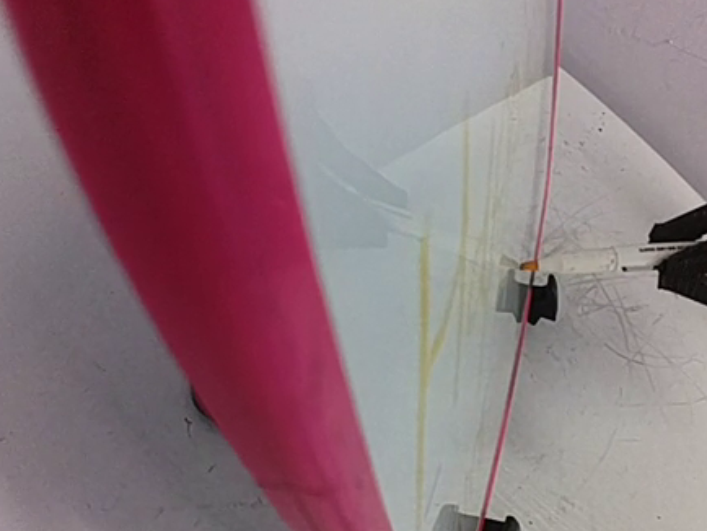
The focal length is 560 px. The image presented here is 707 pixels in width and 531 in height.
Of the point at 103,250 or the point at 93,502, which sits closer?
the point at 93,502

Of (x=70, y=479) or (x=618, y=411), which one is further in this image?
(x=618, y=411)

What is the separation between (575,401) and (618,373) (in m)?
0.054

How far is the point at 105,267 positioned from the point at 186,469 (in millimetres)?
112

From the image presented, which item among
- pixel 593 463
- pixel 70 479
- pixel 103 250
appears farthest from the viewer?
pixel 593 463

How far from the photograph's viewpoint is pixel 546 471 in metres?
0.289

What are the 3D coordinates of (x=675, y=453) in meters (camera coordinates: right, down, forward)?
(0.227, 0.132, 0.331)

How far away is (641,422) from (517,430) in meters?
0.112

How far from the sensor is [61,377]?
9.04 inches

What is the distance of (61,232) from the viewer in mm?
271

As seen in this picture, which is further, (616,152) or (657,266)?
(616,152)

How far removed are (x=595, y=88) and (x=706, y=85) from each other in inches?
5.71

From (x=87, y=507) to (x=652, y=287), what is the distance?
1.462 feet

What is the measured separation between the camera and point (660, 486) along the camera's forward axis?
310mm

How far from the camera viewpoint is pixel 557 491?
0.284 metres

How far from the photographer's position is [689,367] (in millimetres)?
391

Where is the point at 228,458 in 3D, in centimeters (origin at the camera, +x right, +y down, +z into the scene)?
(-5.8, 8.7, 23.8)

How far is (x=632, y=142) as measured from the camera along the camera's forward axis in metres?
0.579

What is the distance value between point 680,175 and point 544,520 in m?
0.535

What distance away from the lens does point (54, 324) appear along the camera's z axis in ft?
0.795

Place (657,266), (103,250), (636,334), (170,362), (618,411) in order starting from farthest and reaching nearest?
(636,334) > (618,411) > (103,250) > (170,362) > (657,266)

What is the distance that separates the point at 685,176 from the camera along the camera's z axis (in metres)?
0.615

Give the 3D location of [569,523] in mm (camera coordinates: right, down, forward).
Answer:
(121, 146, 274)
